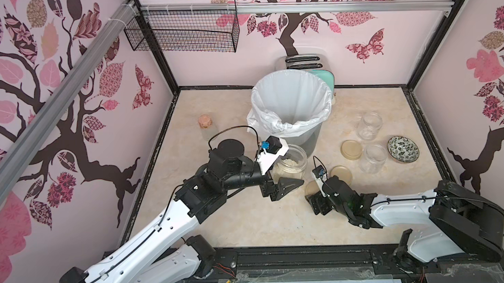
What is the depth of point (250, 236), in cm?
81.2
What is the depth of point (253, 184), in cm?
58.7
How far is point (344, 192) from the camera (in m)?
0.68
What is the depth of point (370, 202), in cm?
64.9
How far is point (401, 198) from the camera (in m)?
0.57
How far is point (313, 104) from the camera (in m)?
0.91
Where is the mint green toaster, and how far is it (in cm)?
(318, 65), 107.6 cm
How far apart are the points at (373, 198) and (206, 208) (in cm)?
42.0
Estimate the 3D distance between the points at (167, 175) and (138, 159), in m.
0.13
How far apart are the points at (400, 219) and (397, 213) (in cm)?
1.5
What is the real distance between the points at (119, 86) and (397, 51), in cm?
115.6
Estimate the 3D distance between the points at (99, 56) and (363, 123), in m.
0.91
